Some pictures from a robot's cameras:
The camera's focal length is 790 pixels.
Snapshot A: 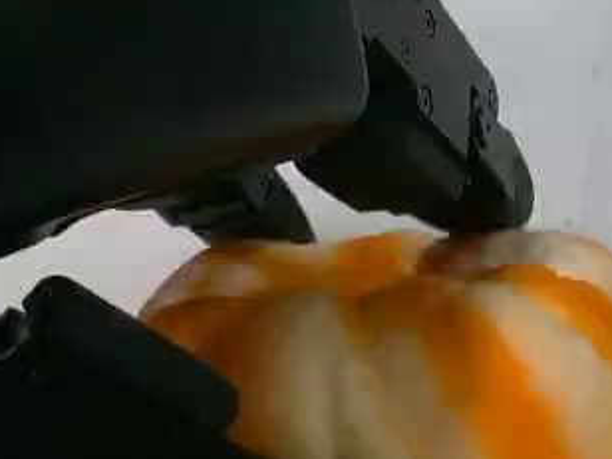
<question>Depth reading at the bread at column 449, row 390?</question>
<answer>127mm</answer>
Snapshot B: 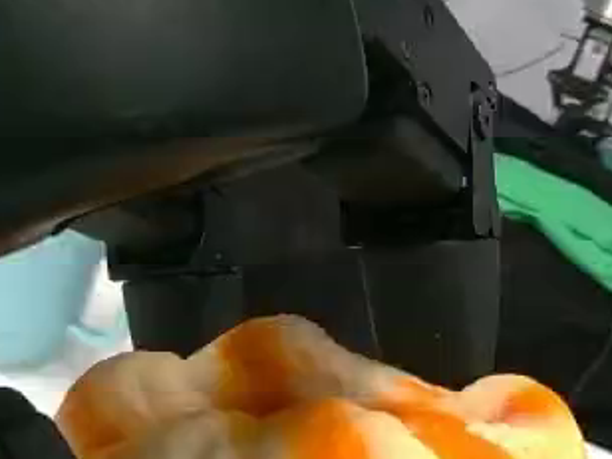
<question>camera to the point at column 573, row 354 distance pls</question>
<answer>702mm</answer>
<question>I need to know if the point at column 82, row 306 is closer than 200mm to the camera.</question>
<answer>no</answer>
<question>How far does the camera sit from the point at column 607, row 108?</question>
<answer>1205mm</answer>
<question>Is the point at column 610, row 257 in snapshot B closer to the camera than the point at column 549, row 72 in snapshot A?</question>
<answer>no</answer>
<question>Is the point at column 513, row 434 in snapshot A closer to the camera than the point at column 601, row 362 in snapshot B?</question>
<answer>yes</answer>
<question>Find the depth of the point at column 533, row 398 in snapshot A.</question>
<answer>127mm</answer>
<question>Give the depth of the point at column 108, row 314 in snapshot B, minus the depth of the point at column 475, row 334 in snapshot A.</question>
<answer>312mm</answer>
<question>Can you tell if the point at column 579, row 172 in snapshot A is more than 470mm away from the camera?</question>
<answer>no</answer>
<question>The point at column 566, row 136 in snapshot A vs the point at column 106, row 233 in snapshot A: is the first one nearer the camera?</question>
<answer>yes</answer>
